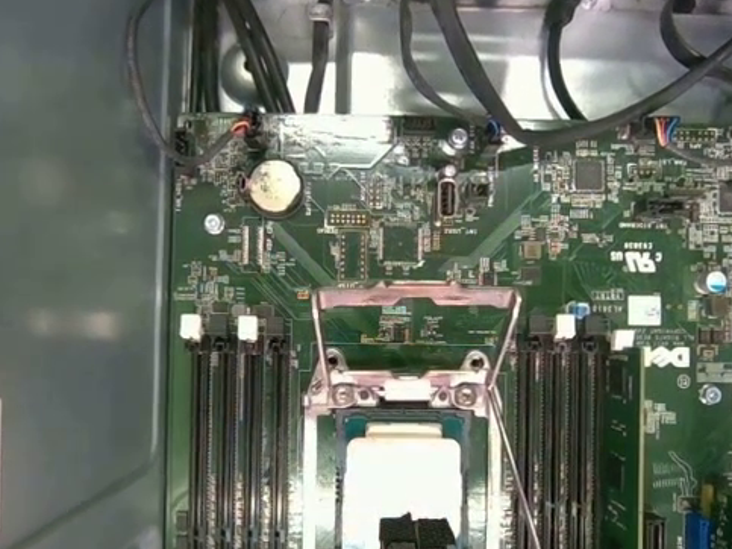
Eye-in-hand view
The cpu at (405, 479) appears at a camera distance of 21.8 cm.
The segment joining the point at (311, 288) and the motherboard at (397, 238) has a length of 3.9 cm.
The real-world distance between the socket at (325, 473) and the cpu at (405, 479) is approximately 3.1 cm.
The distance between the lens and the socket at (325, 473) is 22.6 cm.
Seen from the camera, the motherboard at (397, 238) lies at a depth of 23.6 cm.
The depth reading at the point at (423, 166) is 23.9 cm.
